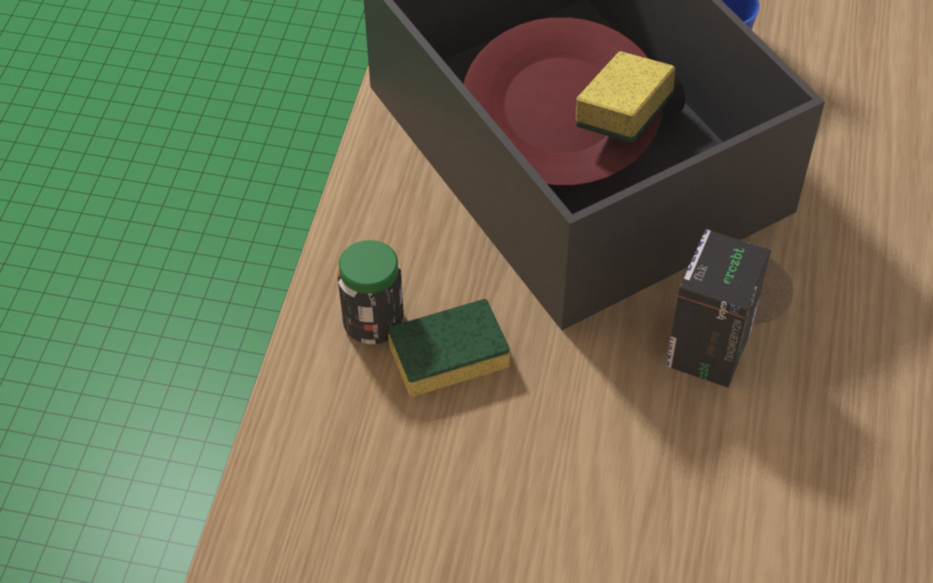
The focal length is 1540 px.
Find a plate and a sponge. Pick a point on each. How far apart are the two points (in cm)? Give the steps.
Plate: pixel (546, 92), depth ≈ 166.1 cm
Sponge: pixel (625, 97), depth ≈ 157.4 cm
Offset in the image plane ≈ 7.7 cm
Depth offset = 166.1 - 157.4 = 8.7 cm
Straight-line distance = sqrt(offset in the image plane^2 + depth offset^2) = sqrt(7.7^2 + 8.7^2) = 11.6 cm
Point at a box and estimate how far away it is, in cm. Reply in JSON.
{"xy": [716, 307], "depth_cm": 142.8}
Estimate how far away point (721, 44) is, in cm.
162.4
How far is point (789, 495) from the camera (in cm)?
144.5
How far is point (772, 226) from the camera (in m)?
1.64
